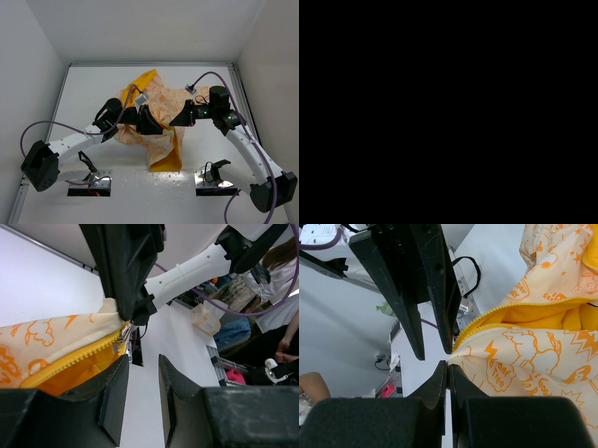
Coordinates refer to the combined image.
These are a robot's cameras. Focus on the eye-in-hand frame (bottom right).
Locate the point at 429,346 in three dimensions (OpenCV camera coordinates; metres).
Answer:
(-0.088, 0.034, 0.722)

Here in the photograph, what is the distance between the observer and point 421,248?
15.8 cm

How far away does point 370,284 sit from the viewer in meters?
0.774

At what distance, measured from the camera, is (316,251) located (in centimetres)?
36.5

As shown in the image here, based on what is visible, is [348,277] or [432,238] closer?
[432,238]

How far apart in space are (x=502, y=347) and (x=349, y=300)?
3.261ft

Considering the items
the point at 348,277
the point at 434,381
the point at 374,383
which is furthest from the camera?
the point at 374,383

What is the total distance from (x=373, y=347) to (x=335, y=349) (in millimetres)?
235

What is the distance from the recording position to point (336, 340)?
1.145 m

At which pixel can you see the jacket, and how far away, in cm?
[523,355], 15.1 cm

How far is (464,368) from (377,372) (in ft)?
5.111

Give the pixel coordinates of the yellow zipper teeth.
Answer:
[488, 311]

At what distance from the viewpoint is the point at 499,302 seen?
1.626ft

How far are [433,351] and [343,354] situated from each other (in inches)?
35.17

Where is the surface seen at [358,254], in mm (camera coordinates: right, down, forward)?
(-82, -74, 159)

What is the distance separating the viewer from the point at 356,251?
0.158 metres

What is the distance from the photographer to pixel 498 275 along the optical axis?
52.2 cm

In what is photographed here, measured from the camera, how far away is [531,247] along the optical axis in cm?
33.1

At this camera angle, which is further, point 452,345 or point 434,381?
point 452,345
